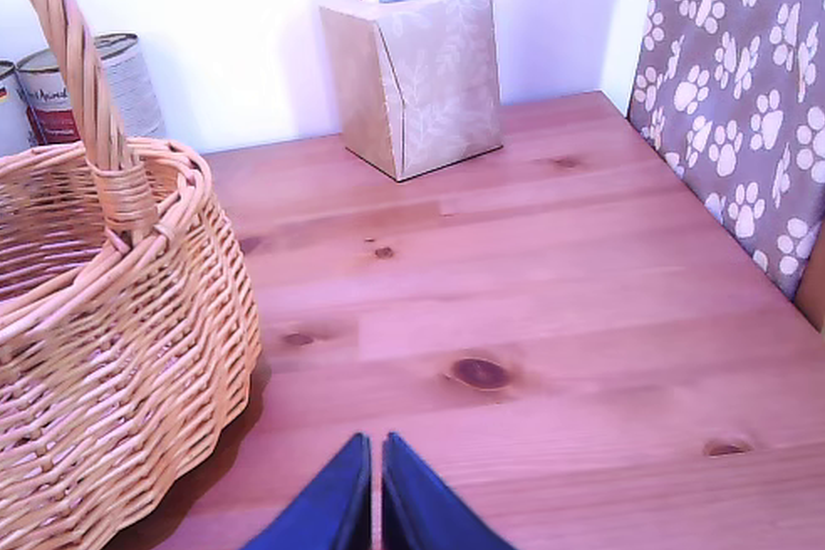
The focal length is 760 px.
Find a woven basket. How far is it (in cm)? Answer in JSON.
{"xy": [19, 344], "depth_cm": 24.0}
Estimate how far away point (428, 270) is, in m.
0.465
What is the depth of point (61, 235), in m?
0.404
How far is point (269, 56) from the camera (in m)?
0.688
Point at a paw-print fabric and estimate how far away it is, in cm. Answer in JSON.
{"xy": [778, 59], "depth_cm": 40.1}
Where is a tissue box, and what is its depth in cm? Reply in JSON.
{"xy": [418, 79], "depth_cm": 56.0}
